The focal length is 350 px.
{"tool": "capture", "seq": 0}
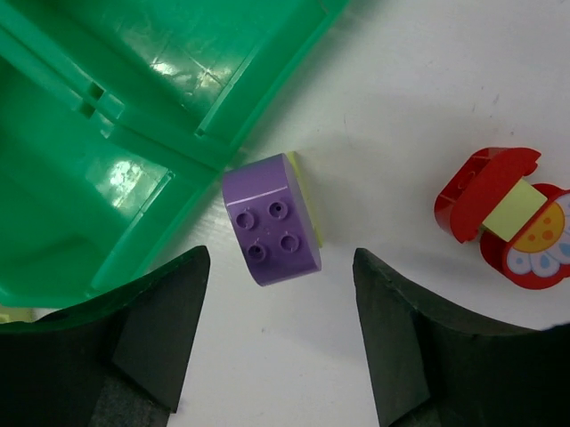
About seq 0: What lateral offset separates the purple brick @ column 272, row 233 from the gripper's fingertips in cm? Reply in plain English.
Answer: Laterally, the purple brick @ column 272, row 233 lies away from the gripper tips by 0.4 cm to the left.
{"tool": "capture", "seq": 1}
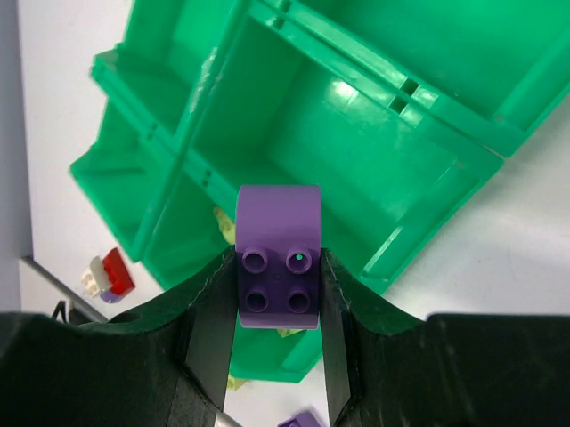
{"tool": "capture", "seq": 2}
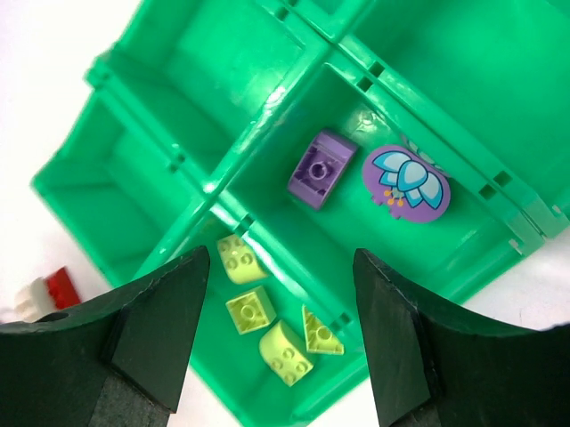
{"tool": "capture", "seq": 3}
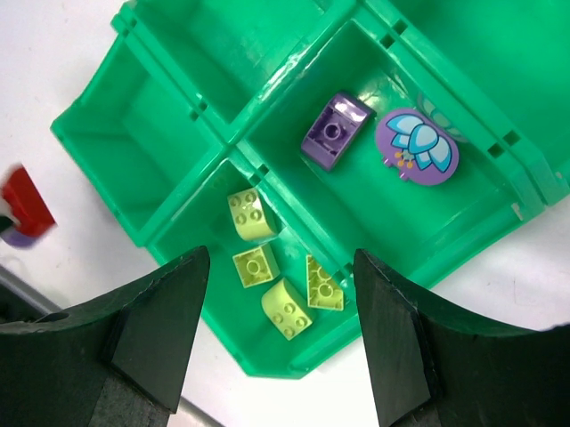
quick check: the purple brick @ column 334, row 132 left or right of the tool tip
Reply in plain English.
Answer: The side of the gripper that the purple brick @ column 334, row 132 is on is the right.
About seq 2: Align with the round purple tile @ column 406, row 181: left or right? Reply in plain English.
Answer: To reach the round purple tile @ column 406, row 181, the hand has to go right.
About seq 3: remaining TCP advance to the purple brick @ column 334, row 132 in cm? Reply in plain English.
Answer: Depth-wise, along the approach, the purple brick @ column 334, row 132 lies in front of the fingers by 14.9 cm.
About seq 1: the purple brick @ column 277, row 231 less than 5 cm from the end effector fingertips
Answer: Yes
